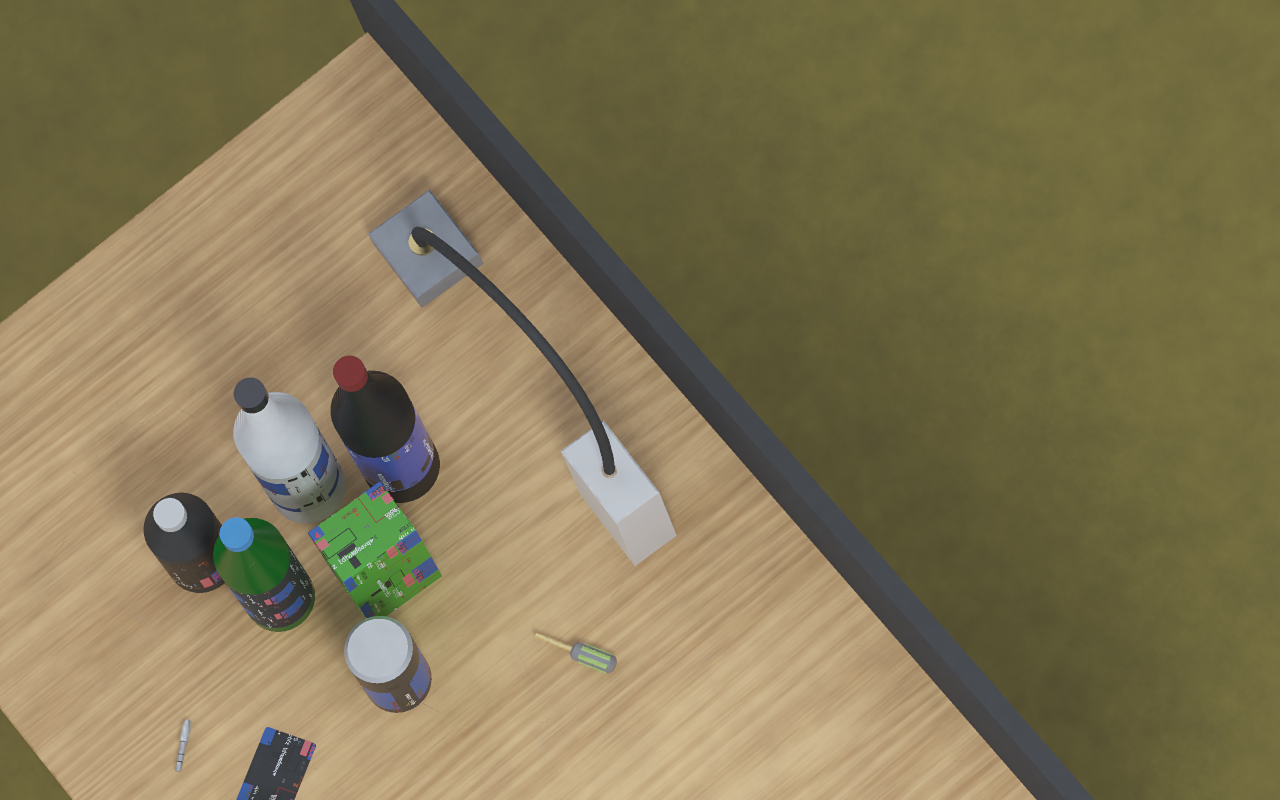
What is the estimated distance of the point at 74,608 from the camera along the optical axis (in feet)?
16.55

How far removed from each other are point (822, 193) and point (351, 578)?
1.26 meters

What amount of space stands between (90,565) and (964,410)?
47.66 inches

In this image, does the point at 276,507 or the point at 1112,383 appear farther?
the point at 1112,383

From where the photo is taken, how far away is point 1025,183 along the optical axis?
232.91 inches

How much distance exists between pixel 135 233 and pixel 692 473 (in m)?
0.62

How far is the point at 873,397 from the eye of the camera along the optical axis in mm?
5859

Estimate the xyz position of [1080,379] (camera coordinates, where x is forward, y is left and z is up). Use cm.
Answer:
(583.5, -50.1, 2.3)

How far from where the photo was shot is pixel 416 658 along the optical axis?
4.89 metres

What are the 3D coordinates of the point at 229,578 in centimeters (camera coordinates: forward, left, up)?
(486.2, 38.9, -16.9)

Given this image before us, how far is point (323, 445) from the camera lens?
4.93m

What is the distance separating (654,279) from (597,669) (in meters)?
1.06

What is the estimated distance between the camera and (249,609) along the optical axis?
16.237 feet

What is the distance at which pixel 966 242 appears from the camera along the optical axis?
19.365 ft

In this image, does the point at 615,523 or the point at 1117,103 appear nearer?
the point at 615,523

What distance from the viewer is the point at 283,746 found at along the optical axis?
497.5cm

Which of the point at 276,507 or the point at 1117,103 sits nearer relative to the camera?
the point at 276,507

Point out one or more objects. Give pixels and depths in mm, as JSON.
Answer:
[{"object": "screwdriver", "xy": [585, 654], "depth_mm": 4948}]
